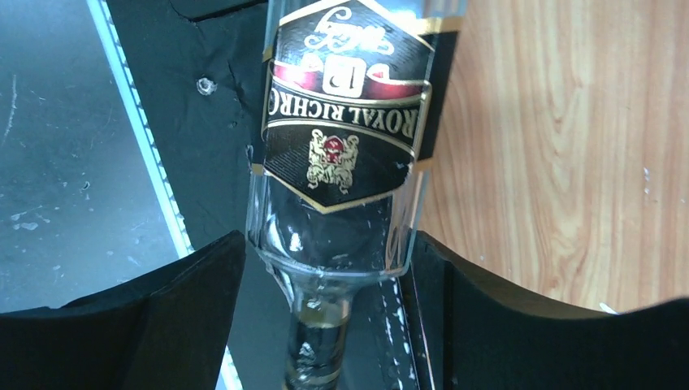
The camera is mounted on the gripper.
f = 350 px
Right now, the black whisky label @ <348, 137> is 0.05 metres from the gripper tips.
